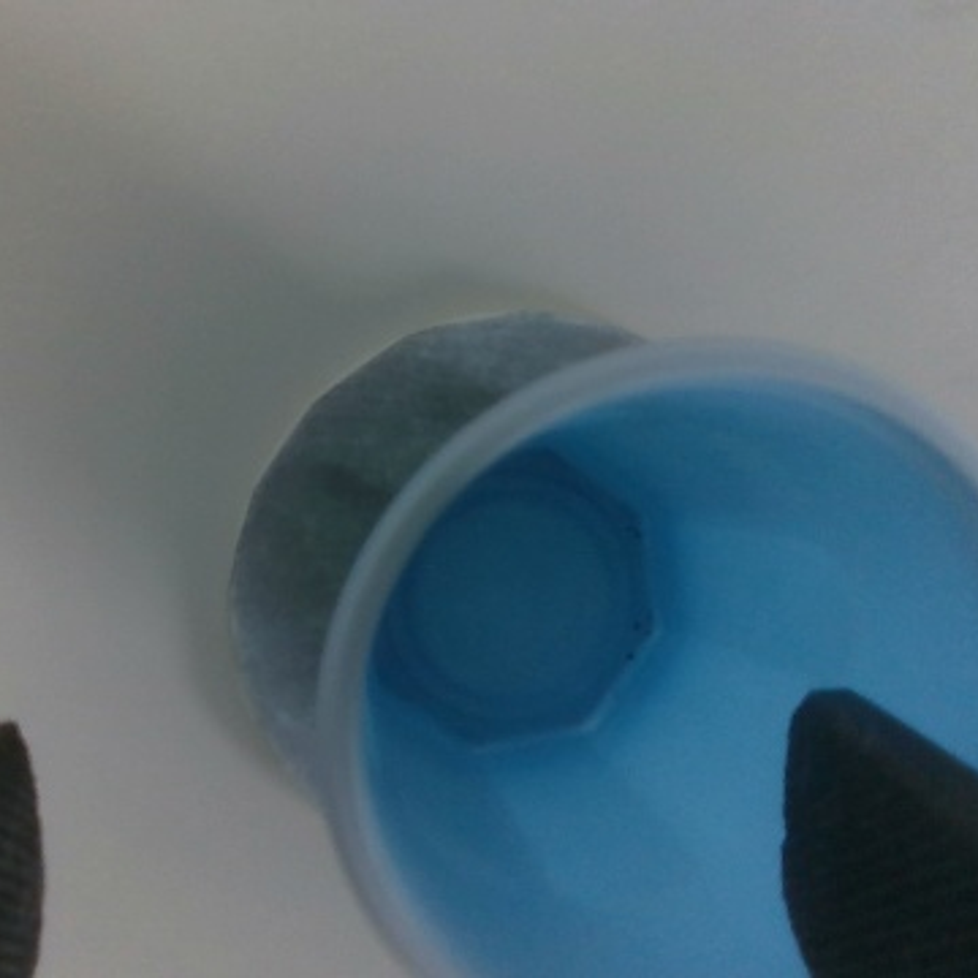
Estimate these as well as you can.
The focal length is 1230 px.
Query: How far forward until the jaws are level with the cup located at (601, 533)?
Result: The cup located at (601, 533): 7.8 cm.
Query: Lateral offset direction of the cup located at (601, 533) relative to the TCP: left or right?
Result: Right for the cup located at (601, 533).
